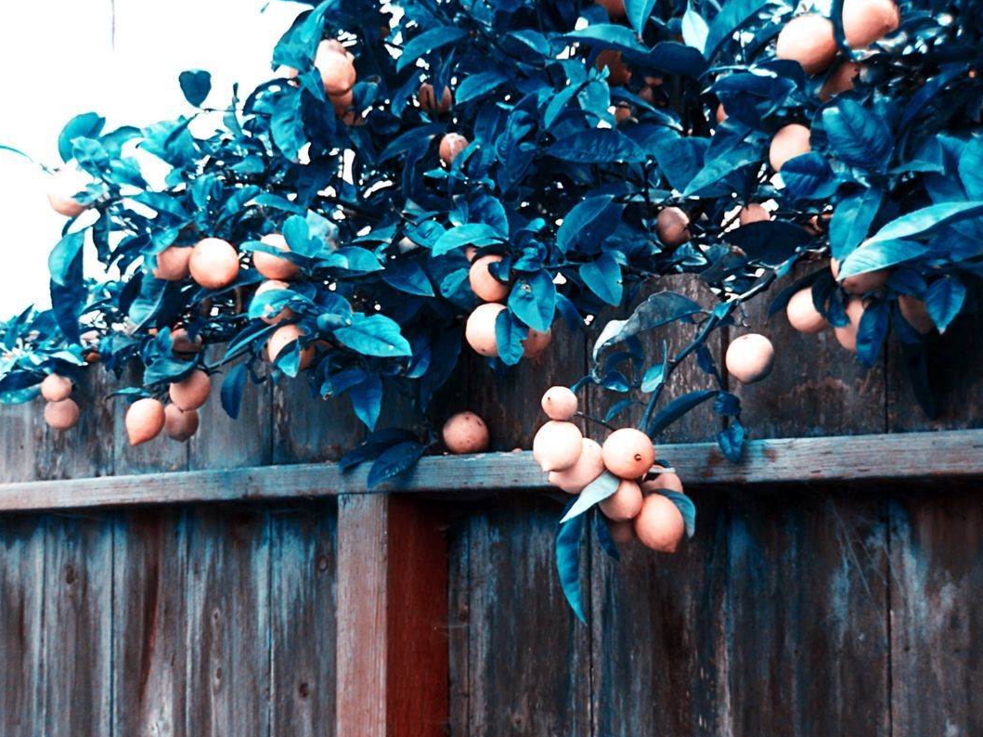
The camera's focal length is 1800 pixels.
the point at (278, 625) vs the point at (822, 553) nearer	The point at (822, 553).
sensor-to-cluster of fruit at (615, 461) distance	2.14 m.
measured depth of the point at (818, 726)	2.32 m.
